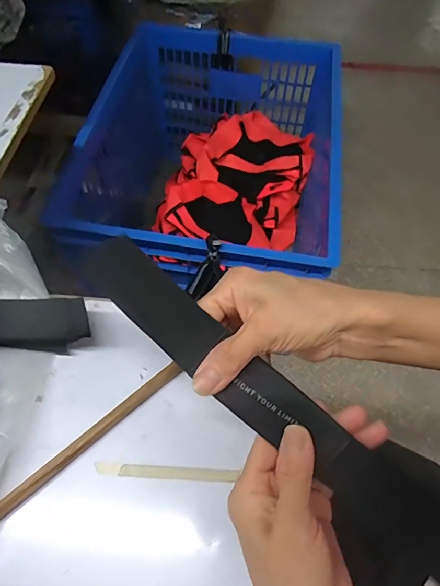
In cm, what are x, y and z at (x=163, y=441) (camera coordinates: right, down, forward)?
(-4.9, 13.1, 34.9)

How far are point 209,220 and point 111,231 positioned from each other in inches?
20.15

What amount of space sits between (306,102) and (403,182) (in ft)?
1.625

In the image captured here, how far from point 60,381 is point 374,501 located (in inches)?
12.50

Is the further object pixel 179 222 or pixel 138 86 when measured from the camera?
pixel 138 86

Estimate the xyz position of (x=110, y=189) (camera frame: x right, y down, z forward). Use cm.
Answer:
(-31.6, -29.6, 113.9)

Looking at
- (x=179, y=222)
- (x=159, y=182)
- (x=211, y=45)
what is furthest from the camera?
(x=159, y=182)

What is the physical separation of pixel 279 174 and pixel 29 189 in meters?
0.831

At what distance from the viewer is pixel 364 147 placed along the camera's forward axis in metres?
1.553

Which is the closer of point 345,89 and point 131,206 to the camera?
point 131,206

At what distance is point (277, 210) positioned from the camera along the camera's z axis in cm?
124.7

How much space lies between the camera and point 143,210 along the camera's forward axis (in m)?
1.391

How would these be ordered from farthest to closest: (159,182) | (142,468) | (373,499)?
1. (159,182)
2. (373,499)
3. (142,468)

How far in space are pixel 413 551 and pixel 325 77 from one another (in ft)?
3.782

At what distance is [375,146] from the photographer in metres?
1.716

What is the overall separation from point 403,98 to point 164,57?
1.031m

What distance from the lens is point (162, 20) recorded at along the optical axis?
47.48 inches

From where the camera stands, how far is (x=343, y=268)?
4.134 ft

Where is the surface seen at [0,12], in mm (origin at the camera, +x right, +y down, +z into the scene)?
(-417, -533, 754)

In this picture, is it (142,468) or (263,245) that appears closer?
(142,468)

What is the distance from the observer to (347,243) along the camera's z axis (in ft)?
4.381

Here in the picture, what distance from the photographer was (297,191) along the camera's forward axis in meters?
1.286

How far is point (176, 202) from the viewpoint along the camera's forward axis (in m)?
1.080
